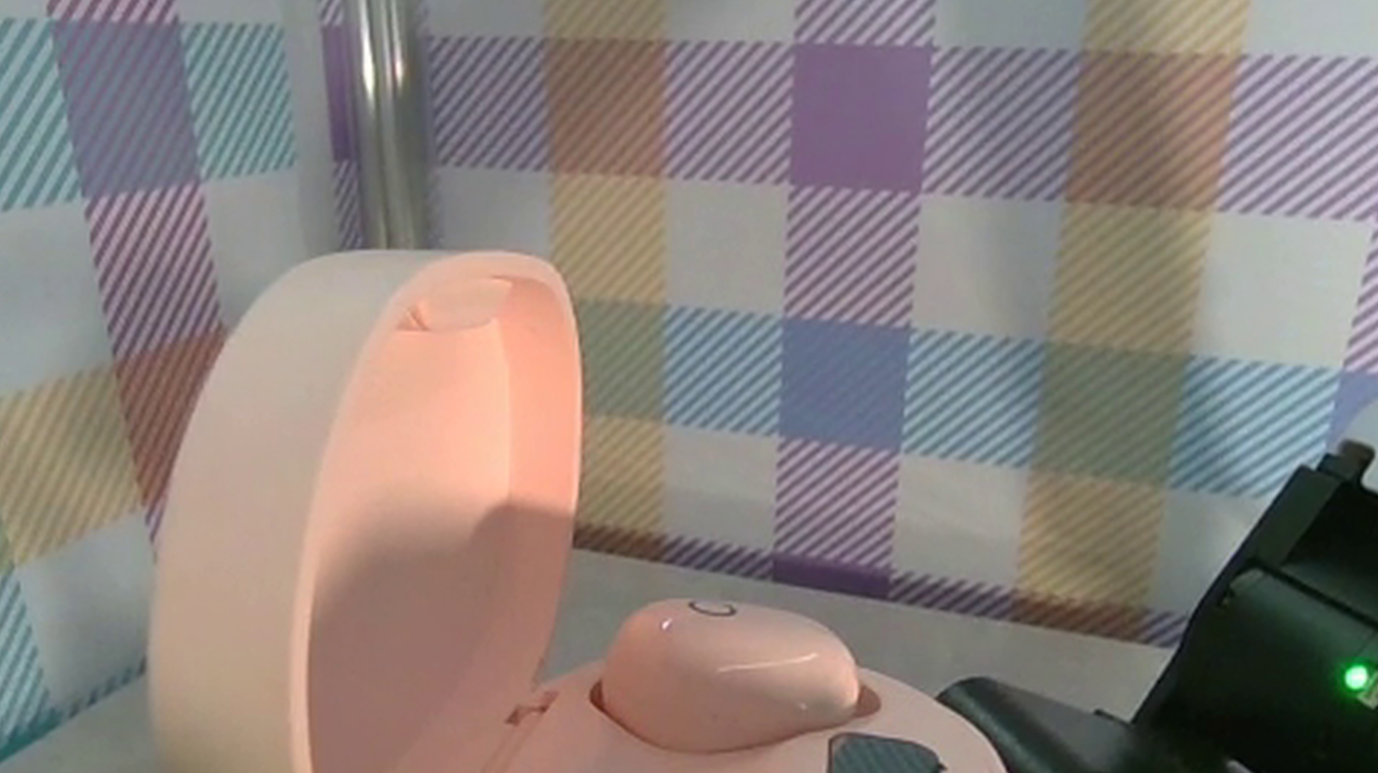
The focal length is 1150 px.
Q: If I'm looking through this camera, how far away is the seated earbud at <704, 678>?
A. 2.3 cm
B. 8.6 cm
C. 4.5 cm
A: B. 8.6 cm
